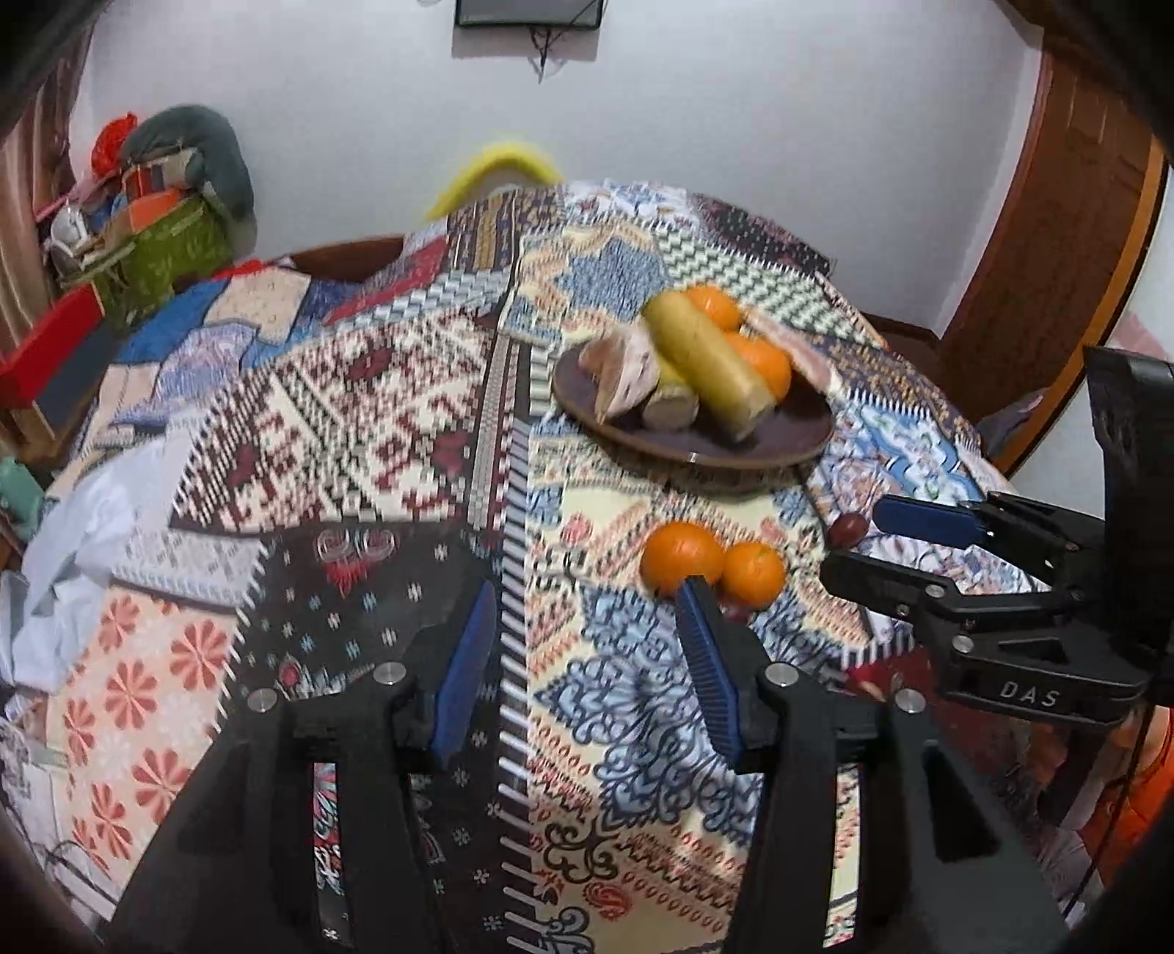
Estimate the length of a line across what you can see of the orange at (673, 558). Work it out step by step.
Actual size ~ 3.7 cm
Edge pixels: (640, 568), (720, 545)
Apparent size = sqrt((720 - 640)**2 + (568 - 545)**2) = 83 px
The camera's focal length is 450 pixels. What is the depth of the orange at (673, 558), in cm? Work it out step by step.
Distance from the camera = focal length * actual size / apparent size = 450 * 3.7 / 83 = 20.1 cm
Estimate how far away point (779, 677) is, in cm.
7.3
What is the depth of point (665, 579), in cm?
18.8
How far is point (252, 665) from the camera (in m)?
0.149
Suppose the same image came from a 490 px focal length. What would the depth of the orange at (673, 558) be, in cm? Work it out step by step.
Distance from the camera = focal length * actual size / apparent size = 490 * 3.7 / 83 = 21.8 cm
